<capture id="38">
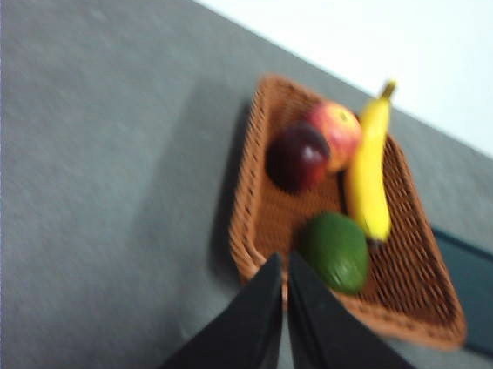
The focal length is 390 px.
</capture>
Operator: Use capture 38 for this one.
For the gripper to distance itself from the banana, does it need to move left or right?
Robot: Left
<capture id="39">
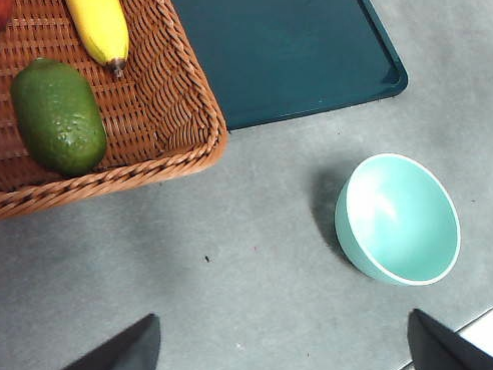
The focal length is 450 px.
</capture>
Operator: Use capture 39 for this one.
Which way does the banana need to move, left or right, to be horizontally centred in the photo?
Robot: Right
